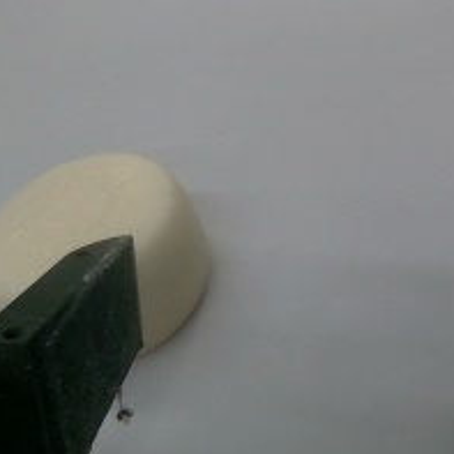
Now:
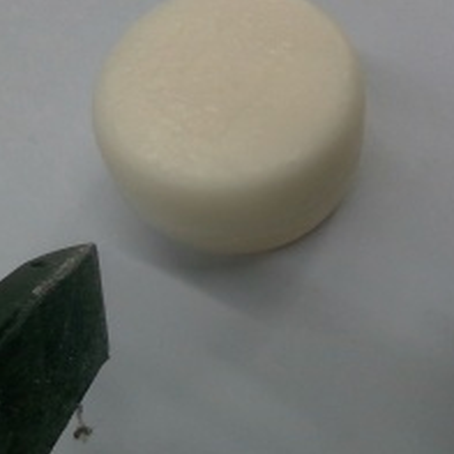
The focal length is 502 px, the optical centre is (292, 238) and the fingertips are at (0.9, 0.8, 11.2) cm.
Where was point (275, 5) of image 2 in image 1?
[109, 161]
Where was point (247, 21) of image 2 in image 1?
[88, 176]
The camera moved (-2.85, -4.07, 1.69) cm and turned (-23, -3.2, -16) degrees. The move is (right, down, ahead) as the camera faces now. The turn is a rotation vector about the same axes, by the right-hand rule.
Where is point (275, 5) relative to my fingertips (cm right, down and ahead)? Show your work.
Same point in image 1: (109, 161)
Lens distortion: small
With the camera's turn undone = (109, 161) rotated by (23, 3.2, 16) degrees = (174, -121)
Parallax in y = -121 − 5 = -126 px
Pixels from centre = -121 − 238 = -359 px
Depth = (focal length × move down − pixels from centre × move ahead) / parallax = (502 × (-4.07) − (-359) × 1.69) / (-126) = (-2043.14 − (-606.71)) / (-126) = -1436.43 / (-126) = 11.4 cm
Right of the camera = (x − centre x) × depth / focal length = (275 − 292) × 11.4 / 502 = -0.4 cm
Down from the camera = (y − centre y) × depth / focal length = (5 − 238) × 11.4 / 502 = -5.3 cm
Offset = (right, down, depth) − fingertips = (-0.4, -5.3, 11.4) − (0.9, 0.8, 11.2) = (-1.3, -6.1, 0.2) cm
Between the fingers? no
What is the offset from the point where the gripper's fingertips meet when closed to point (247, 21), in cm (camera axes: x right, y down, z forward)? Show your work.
Same point in image 1: (88, 176)
Lens distortion: small
With the camera's turn undone = (88, 176) rotated by (23, 3.2, 16) degrees = (148, -108)
Parallax in y = -108 − 21 = -129 px
Pixels from centre = -108 − 238 = -346 px
Depth = (focal length × move down − pixels from centre × move ahead) / parallax = (502 × (-4.07) − (-346) × 1.69) / (-129) = (-2043.14 − (-584.74)) / (-129) = -1458.4 / (-129) = 11.3 cm
Right of the camera = (x − centre x) × depth / focal length = (247 − 292) × 11.3 / 502 = -1.0 cm
Down from the camera = (y − centre y) × depth / focal length = (21 − 238) × 11.3 / 502 = -4.9 cm
Offset = (right, down, depth) − fingertips = (-1.0, -4.9, 11.3) − (0.9, 0.8, 11.2) = (-1.9, -5.7, 0.1) cm
Between the fingers? no
